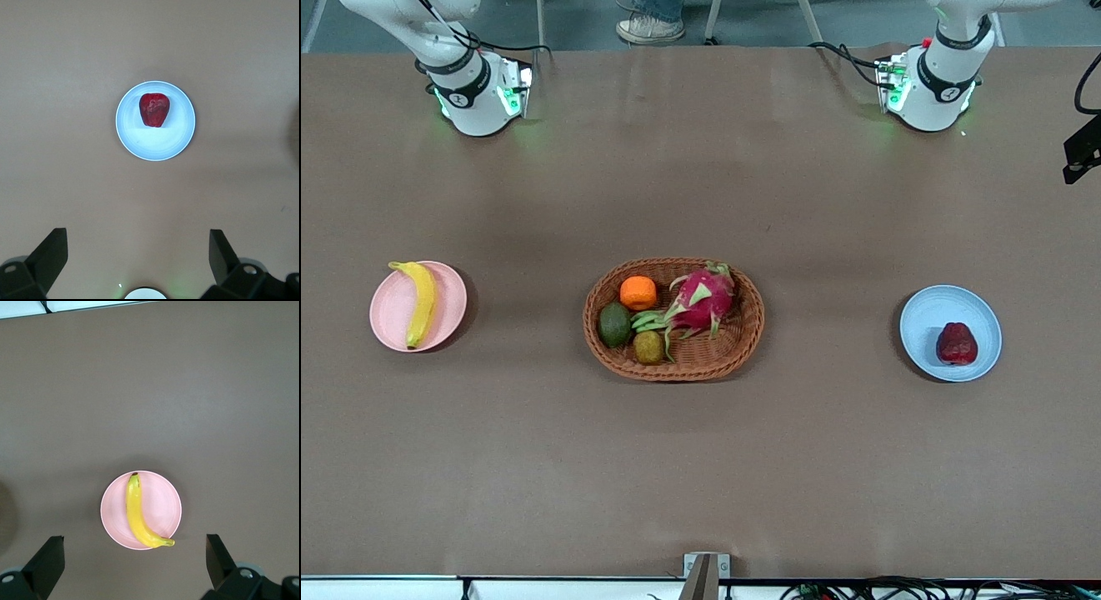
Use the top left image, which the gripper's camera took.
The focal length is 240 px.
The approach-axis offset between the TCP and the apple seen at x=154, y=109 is 0.403 m.
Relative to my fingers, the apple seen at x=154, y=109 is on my right.
